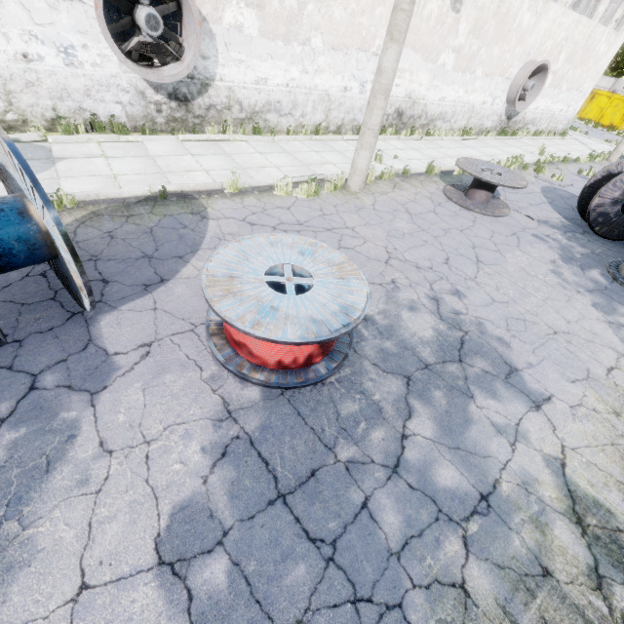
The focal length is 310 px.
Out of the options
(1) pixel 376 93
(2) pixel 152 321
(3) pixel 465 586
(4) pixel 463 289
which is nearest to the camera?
(3) pixel 465 586

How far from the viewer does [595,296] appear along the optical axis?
263 inches

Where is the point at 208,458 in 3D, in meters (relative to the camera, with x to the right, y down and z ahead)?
(-1.02, 1.44, 3.07)

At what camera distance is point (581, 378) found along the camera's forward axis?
4805 millimetres

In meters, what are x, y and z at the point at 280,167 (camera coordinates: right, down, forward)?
(-0.89, -4.09, 8.80)

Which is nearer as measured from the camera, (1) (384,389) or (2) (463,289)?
(1) (384,389)

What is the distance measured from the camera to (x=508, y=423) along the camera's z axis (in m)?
3.98

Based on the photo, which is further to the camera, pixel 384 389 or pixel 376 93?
pixel 376 93

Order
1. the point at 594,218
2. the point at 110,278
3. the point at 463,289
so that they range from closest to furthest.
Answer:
the point at 110,278 → the point at 463,289 → the point at 594,218

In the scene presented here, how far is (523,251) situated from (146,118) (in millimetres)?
10573

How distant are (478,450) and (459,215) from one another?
6836mm

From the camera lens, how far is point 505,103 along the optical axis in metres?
16.7

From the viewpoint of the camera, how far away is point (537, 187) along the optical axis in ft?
38.9

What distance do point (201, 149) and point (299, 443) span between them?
8536 mm

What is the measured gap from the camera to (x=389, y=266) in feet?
20.1

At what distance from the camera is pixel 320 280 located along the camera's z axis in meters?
3.99

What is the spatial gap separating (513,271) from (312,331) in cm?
575

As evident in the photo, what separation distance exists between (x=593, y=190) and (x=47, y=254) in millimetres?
13025

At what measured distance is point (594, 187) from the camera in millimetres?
9227

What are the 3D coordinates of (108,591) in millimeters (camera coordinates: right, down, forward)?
(-1504, 2067, 2309)

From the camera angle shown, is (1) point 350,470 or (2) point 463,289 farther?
(2) point 463,289

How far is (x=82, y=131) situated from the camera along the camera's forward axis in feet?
26.2

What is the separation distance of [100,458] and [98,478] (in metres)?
0.18
